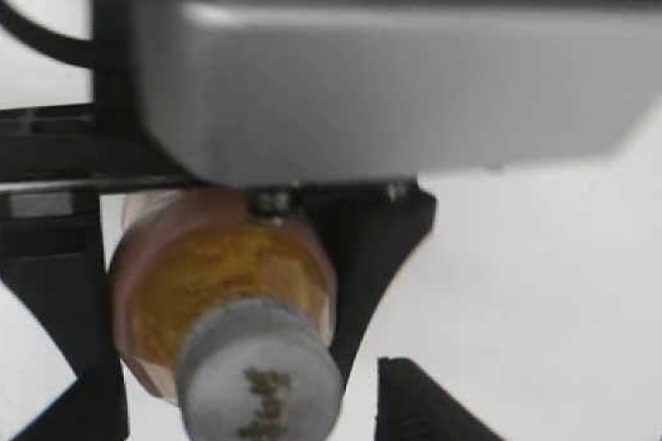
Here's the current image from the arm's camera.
### I need the distance from the fingertips to the marked cap at x=259, y=401. Use centimeters. Round it. Format: JSON
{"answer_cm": 1}

